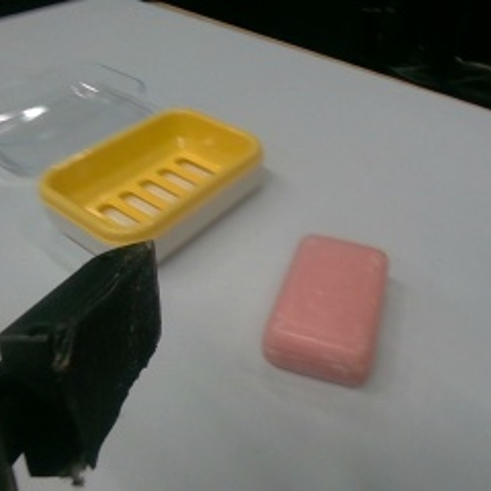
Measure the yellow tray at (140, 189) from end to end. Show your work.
Real span ≈ 13.7 cm
Endpoints: (64, 232), (254, 137)
Span in pixels = √((254 - 64)² + (232 - 137)²) = 212 px
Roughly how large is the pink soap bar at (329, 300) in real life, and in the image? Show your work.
Real span ≈ 7.5 cm
Endpoints: (311, 374), (345, 241)
Span in pixels = √((345 - 311)² + (374 - 241)²) = 137 px
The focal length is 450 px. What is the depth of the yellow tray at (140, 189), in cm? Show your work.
Distance = focal length · real span / span in pixels = 450 · 13.7 / 212 = 29.1 cm
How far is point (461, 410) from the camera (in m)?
0.215
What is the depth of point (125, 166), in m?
0.314
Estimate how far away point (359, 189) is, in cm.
33.6
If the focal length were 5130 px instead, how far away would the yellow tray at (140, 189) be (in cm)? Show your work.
Distance = focal length · real span / span in pixels = 5130 · 13.7 / 212 = 331.5 cm
